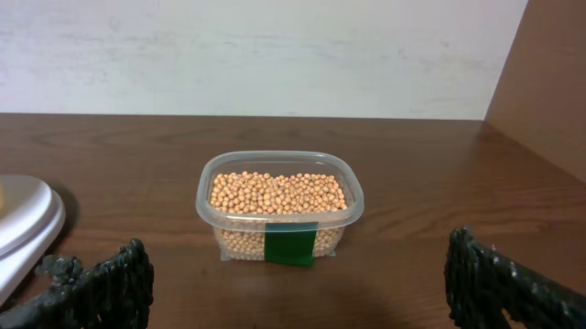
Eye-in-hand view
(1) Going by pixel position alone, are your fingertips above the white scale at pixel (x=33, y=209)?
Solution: No.
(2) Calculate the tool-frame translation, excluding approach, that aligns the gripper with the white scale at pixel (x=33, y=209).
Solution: Move the gripper 25.4cm to the left and 9.1cm down.
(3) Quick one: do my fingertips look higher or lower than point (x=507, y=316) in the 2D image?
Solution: The fingertips are higher in the 2D image.
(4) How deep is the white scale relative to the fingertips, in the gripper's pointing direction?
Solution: The white scale: 17.0cm.
